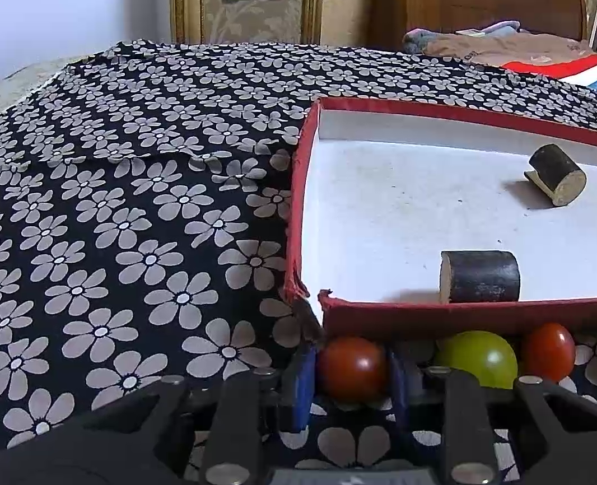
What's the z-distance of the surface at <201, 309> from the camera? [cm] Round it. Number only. 19
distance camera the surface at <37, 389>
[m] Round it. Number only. 0.15
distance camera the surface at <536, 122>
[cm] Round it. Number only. 30
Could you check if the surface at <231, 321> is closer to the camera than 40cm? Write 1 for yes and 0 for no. 1
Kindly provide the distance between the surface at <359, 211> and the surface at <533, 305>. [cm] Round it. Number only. 12
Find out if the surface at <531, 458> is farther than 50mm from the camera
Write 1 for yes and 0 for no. 1
